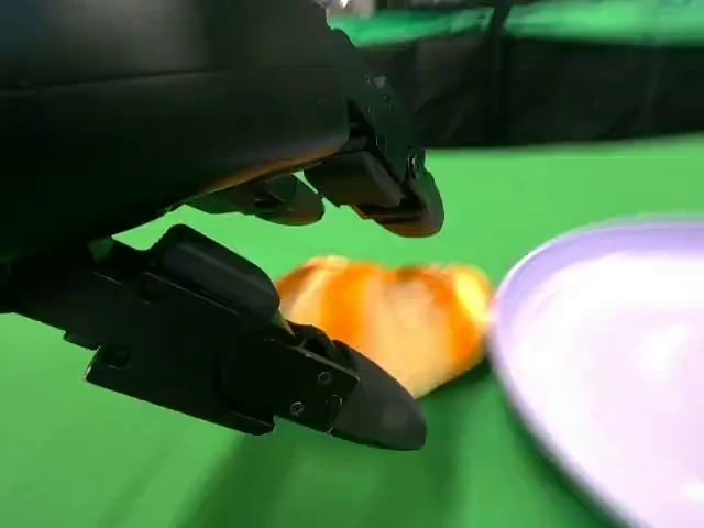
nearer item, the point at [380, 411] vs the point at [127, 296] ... The point at [127, 296]
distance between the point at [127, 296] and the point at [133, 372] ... 0.014 meters
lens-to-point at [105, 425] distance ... 0.185 meters
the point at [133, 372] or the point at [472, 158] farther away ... The point at [472, 158]
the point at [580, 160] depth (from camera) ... 0.394 meters
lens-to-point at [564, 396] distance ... 0.165 meters
